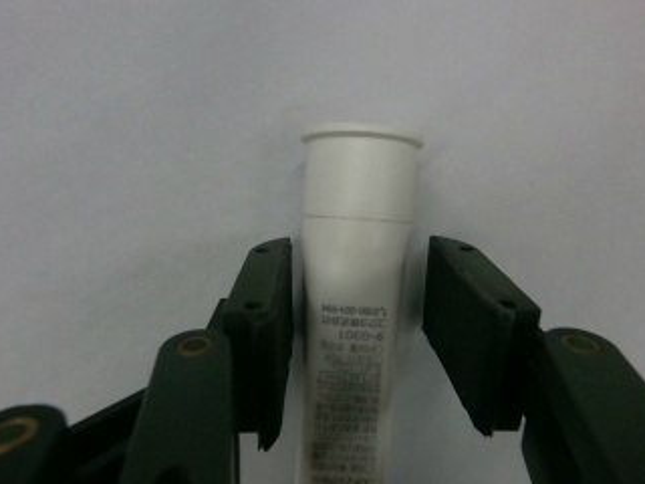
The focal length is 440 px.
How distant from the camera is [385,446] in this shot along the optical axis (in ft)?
0.298

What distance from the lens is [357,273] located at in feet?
0.284

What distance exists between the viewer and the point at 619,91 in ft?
0.358

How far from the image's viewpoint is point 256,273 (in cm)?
7.9

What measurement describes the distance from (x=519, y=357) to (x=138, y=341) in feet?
0.282

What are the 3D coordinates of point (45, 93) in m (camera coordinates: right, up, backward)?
(-0.068, 0.037, -0.107)

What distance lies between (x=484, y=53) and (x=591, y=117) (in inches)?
1.24

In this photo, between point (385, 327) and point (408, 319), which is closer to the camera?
point (385, 327)

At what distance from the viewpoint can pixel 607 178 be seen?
109mm

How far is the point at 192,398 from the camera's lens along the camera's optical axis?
54mm

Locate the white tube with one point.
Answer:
(359, 251)

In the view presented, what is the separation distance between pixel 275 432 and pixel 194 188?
0.062 meters

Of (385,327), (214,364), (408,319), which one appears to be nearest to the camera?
(214,364)

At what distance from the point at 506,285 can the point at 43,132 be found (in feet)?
0.364

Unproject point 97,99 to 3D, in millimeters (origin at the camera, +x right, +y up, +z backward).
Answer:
(-55, 35, -107)

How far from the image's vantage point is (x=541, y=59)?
0.357 ft

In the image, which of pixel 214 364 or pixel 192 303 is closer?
pixel 214 364

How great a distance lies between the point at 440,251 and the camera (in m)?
0.086
